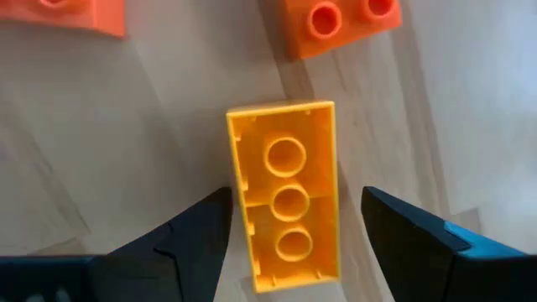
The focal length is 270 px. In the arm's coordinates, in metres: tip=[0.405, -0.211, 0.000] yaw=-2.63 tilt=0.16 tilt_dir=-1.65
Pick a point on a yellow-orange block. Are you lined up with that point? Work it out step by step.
Yellow-orange block: at (285, 159)
Spot straight below the gripper: (300, 197)
Gap right in the picture ≈ -0.009 m
Gap up in the picture ≈ 0.021 m
Picture right, in the arm's axes = (cos(yaw), sin(yaw)) = (cos(-2.63), sin(-2.63)) = (-0.872, -0.490)
Picture up, in the arm's axes = (-sin(yaw), cos(yaw)) = (0.490, -0.872)
Move = gap right × picture right + gap up × picture up = -0.009 × (-0.872, -0.490) + 0.021 × (0.490, -0.872) = (0.018, -0.014) m
Goal = tip + move = (0.405, -0.211) + (0.018, -0.014) = (0.423, -0.225) m
Distance to move = √(0.018² + (-0.014)²) = 0.023 m
Lined up (within 0.02 m)? 0.023 ≥ 0.02, so no
